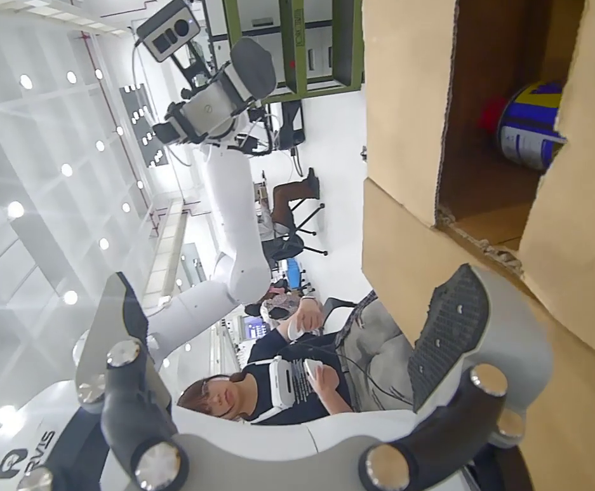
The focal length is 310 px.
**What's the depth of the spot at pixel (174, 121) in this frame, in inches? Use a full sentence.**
Seen from the camera, the spot at pixel (174, 121) lies at a depth of 13.3 inches.

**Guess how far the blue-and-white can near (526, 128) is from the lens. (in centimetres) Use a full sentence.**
The z-distance from the camera to the blue-and-white can near (526, 128) is 21.9 centimetres.

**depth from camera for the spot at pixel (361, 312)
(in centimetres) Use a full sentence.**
Relative to the camera, the spot at pixel (361, 312) sits at a depth of 107.6 centimetres.

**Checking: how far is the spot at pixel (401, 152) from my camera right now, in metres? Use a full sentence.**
The distance from the camera to the spot at pixel (401, 152) is 0.229 metres.

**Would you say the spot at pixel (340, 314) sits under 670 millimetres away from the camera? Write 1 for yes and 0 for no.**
0

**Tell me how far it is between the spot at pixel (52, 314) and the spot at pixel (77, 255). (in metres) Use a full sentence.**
Between the spot at pixel (52, 314) and the spot at pixel (77, 255), the distance is 0.998 metres.

